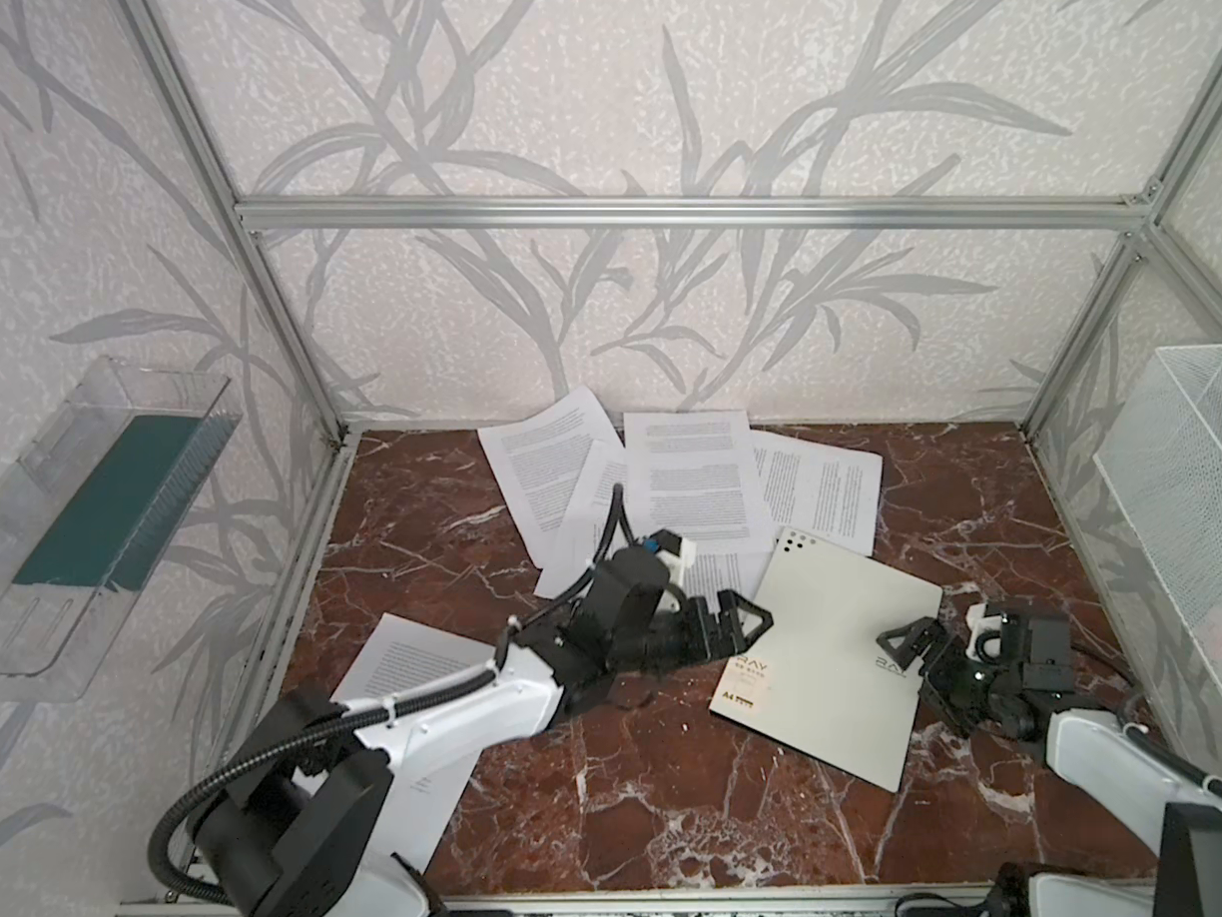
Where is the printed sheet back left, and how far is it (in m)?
(543, 450), 1.215 m
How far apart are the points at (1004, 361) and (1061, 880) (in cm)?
81.6
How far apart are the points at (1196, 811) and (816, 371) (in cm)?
85.3
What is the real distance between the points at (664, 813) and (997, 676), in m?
0.398
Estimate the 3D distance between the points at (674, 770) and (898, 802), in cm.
26.2
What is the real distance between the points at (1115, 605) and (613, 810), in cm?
78.7
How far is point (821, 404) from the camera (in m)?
1.259
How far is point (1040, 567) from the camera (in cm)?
107.1
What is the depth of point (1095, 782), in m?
0.575
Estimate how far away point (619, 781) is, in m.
0.869
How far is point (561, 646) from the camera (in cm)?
64.9
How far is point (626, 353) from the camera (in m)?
1.173
